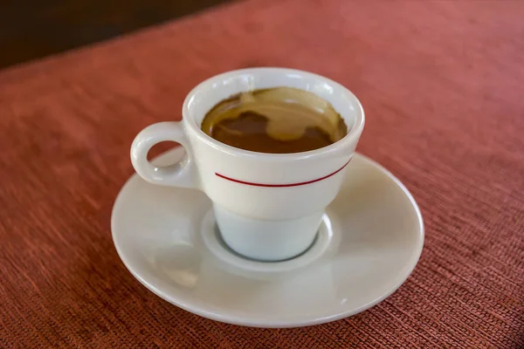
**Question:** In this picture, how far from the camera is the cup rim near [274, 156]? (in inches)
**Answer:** About 10.7 inches.

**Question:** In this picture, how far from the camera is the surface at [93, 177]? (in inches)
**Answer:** About 13.9 inches.

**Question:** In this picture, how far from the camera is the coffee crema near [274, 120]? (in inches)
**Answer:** About 13.1 inches.

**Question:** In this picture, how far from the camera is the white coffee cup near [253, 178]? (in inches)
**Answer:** About 10.9 inches.

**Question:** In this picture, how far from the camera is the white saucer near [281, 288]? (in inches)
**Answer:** About 11.3 inches.

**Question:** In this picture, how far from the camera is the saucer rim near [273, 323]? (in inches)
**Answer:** About 10.4 inches.

